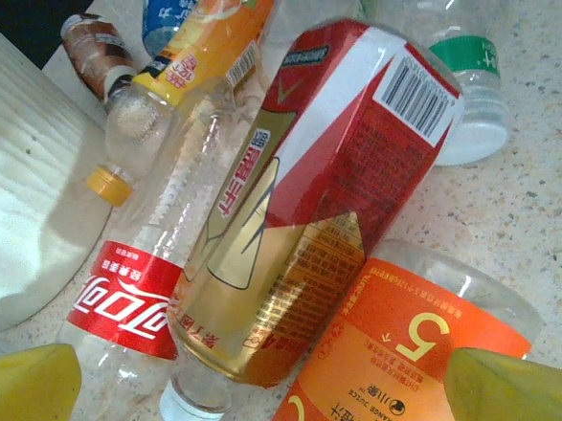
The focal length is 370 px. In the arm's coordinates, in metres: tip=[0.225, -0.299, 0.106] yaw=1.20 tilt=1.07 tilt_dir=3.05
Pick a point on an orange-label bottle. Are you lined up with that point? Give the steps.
Orange-label bottle: at (399, 373)
Where the gripper would land if it went straight down: (310, 385)
Offset right in the picture ≈ 0.028 m
Offset up in the picture ≈ 0.001 m
Picture right, in the arm's axes = (cos(yaw), sin(yaw)) = (cos(1.20), sin(1.20)) = (0.362, 0.932)
Picture up, in the arm's axes = (-sin(yaw), cos(yaw)) = (-0.932, 0.362)
Move = offset right × picture right + offset up × picture up = 0.028 × (0.362, 0.932) + 0.001 × (-0.932, 0.362) = (0.009, 0.026) m
Goal = tip + move = (0.225, -0.299) + (0.009, 0.026) = (0.234, -0.273) m
Distance to move = √(0.009² + 0.026²) = 0.028 m
Lined up (within 0.02 m)? 0.028 ≥ 0.02, so no
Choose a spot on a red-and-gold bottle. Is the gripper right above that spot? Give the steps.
Red-and-gold bottle: at (303, 201)
Where the gripper would land if it went straight down: (310, 385)
Offset right in the picture ≈ 0.009 m
Offset up in the picture ≈ 0.056 m
Picture right, in the arm's axes = (cos(yaw), sin(yaw)) = (cos(1.20), sin(1.20)) = (0.362, 0.932)
Picture up, in the arm's axes = (-sin(yaw), cos(yaw)) = (-0.932, 0.362)
Move = offset right × picture right + offset up × picture up = 0.009 × (0.362, 0.932) + 0.056 × (-0.932, 0.362) = (-0.049, 0.029) m
Goal = tip + move = (0.225, -0.299) + (-0.049, 0.029) = (0.176, -0.270) m
Distance to move = √((-0.049)² + 0.029²) = 0.057 m
Lined up (within 0.02 m)? 0.057 ≥ 0.02, so no
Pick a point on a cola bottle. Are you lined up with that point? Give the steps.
Cola bottle: at (141, 287)
Where the gripper would land if it went straight down: (310, 385)
Offset right in the picture ≈ -0.086 m
Offset up in the picture ≈ 0.049 m
Picture right, in the arm's axes = (cos(yaw), sin(yaw)) = (cos(1.20), sin(1.20)) = (0.362, 0.932)
Picture up, in the arm's axes = (-sin(yaw), cos(yaw)) = (-0.932, 0.362)
Move = offset right × picture right + offset up × picture up = -0.086 × (0.362, 0.932) + 0.049 × (-0.932, 0.362) = (-0.077, -0.062) m
Goal = tip + move = (0.225, -0.299) + (-0.077, -0.062) = (0.148, -0.361) m
Distance to move = √((-0.077)² + (-0.062)²) = 0.099 m
Lined up (within 0.02 m)? 0.099 ≥ 0.02, so no
